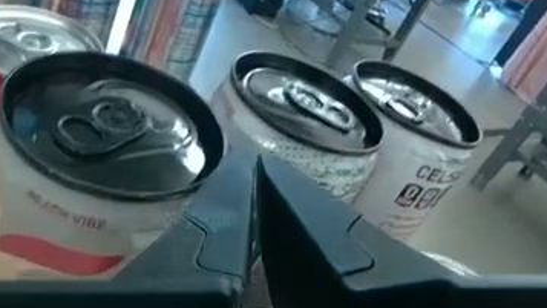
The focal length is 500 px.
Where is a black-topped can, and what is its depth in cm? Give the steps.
Location: (285, 103)
Endpoints: (232, 69), (374, 162)
Size in pixels = √((374 − 232)² + (162 − 69)²) = 170 px
Real size ≈ 5.3 cm
Depth = focal length × real size ÷ size in pixels = 500 × 5.3 ÷ 170 = 15.6 cm
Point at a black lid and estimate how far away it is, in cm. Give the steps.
Location: (408, 98)
Endpoints: (354, 73), (480, 136)
Size in pixels = √((480 − 354)² + (136 − 73)²) = 141 px
Real size ≈ 5.3 cm
Depth = focal length × real size ÷ size in pixels = 500 × 5.3 ÷ 141 = 18.8 cm
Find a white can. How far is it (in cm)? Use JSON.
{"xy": [104, 144], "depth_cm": 10.9}
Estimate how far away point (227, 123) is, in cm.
14.9
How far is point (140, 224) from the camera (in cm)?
10.0
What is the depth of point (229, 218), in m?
0.074
